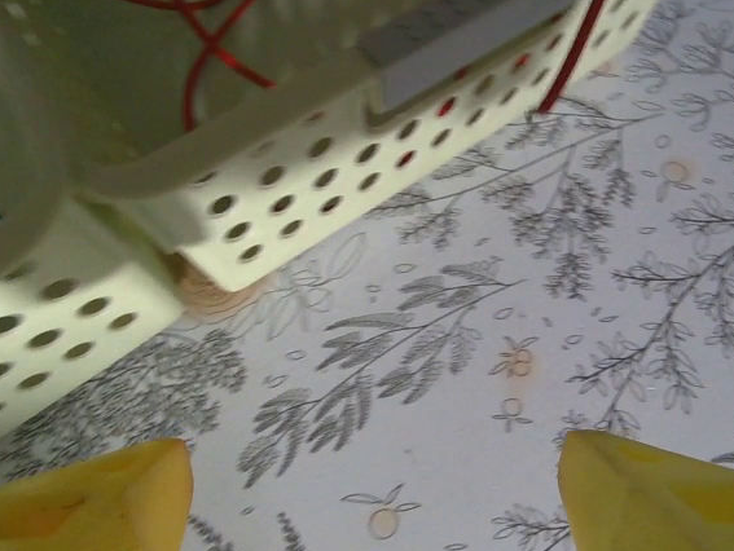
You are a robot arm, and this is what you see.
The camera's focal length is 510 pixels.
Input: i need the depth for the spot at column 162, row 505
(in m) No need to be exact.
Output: 0.08
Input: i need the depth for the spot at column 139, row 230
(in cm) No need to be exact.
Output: 13
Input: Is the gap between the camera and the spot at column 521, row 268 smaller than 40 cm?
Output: yep
